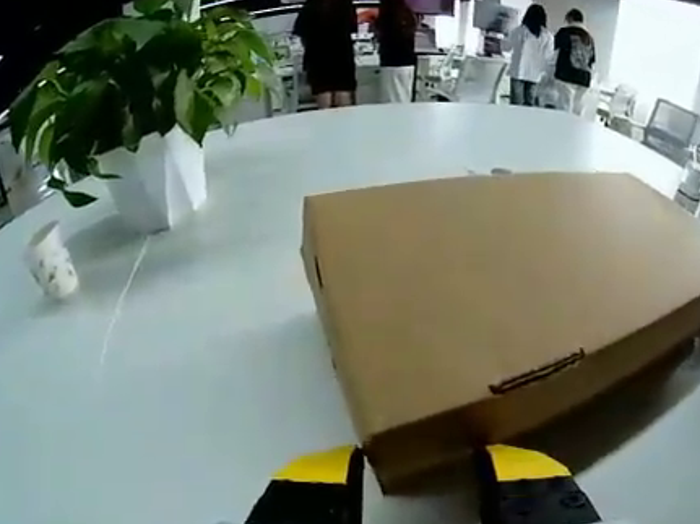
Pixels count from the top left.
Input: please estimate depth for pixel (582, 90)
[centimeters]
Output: 261.6 centimeters.
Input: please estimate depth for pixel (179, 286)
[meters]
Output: Its depth is about 0.308 meters.
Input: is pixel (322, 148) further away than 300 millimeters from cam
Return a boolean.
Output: True
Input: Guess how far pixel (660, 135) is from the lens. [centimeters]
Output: That's 201.1 centimeters.
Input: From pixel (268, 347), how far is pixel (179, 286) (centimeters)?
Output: Around 13.7 centimeters, point to point.
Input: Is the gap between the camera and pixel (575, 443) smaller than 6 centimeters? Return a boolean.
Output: False
